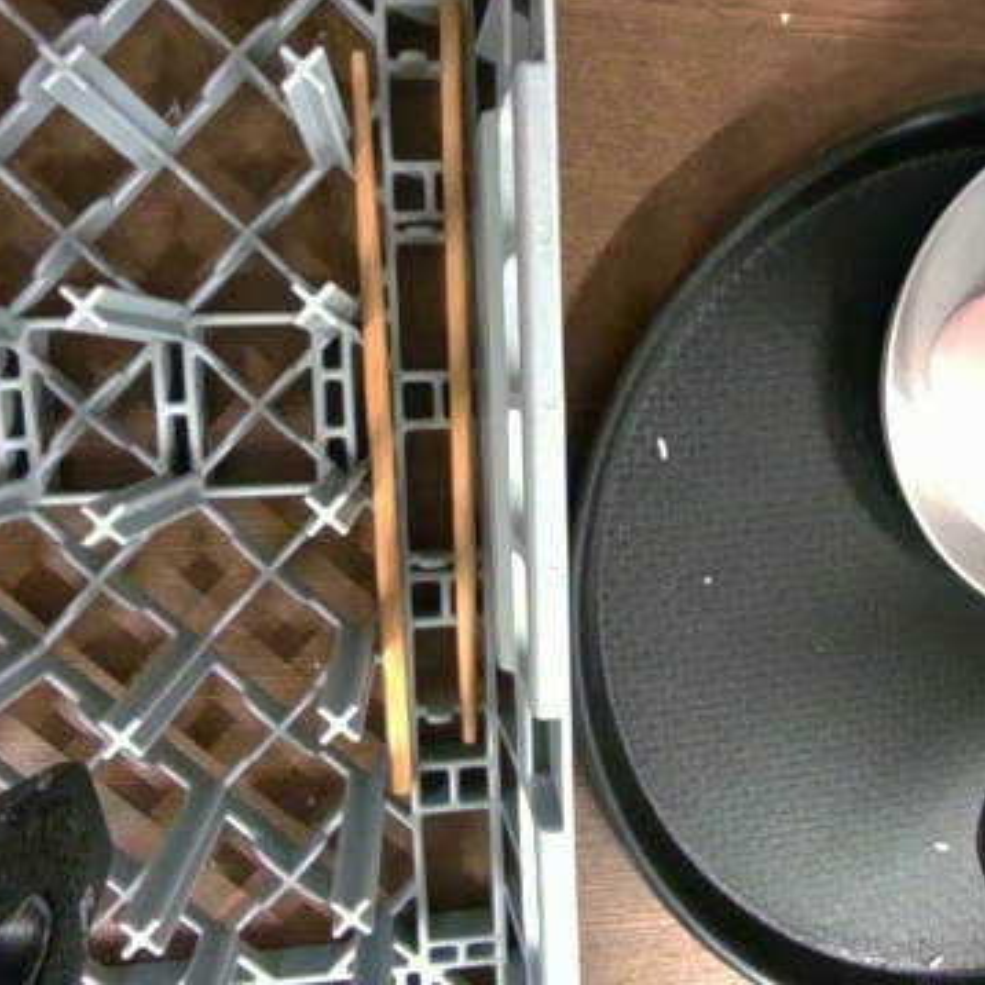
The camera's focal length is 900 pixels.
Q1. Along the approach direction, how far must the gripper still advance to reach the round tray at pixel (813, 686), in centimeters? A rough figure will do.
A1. 20

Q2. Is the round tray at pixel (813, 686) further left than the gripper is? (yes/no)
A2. no

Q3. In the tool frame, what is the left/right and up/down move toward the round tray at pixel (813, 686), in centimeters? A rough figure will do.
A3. right by 10, then down by 15

